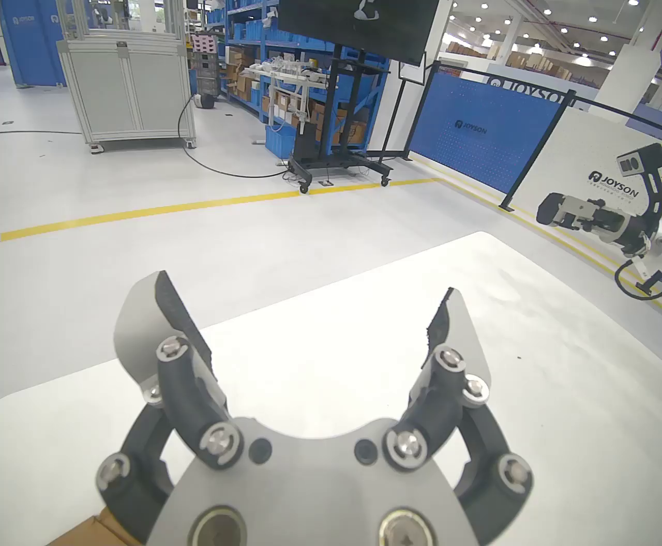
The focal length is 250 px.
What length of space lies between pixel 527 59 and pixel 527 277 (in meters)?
5.019

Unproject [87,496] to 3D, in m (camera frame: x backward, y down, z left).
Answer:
(-0.172, 0.174, 0.182)

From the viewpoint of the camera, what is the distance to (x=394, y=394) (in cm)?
29.6

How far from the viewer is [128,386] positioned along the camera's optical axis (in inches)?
9.53

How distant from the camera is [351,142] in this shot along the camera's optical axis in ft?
9.381

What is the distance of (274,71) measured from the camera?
2115 millimetres

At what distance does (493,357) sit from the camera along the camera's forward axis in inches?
14.54

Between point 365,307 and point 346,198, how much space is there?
1940 mm

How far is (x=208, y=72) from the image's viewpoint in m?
4.297

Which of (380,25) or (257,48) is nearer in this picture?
(380,25)

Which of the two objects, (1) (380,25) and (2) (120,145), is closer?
(1) (380,25)

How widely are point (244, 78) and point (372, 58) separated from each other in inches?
113.47

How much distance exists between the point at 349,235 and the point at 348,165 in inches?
47.13

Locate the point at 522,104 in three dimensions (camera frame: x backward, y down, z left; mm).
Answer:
(-2227, -1679, -2000)

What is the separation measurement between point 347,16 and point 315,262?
170.5 centimetres

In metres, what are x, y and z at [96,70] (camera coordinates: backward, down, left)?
(-1.781, -1.667, 1.769)

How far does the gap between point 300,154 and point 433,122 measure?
1.980 metres

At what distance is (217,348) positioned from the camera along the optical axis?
29.5cm

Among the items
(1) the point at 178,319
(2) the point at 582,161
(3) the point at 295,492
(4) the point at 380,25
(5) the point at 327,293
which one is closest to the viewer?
(3) the point at 295,492

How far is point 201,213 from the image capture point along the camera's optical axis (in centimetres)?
164.0

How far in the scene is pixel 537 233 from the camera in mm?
2313

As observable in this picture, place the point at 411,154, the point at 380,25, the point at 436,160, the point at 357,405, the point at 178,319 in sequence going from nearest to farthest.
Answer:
the point at 178,319, the point at 357,405, the point at 380,25, the point at 436,160, the point at 411,154

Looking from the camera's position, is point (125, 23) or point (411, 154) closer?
point (125, 23)
